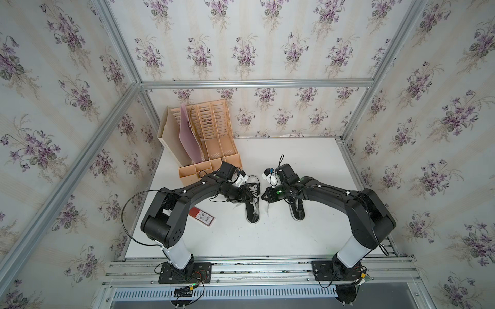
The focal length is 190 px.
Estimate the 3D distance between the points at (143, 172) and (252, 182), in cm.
59.8
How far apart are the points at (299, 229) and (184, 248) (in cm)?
51.0
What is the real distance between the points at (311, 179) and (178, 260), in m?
0.51
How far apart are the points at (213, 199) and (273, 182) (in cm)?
26.5
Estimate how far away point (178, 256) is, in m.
0.58
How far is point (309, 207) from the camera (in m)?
0.91
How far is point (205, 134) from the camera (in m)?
1.18
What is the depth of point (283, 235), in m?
0.84
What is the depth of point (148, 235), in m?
0.48
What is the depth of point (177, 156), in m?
0.91
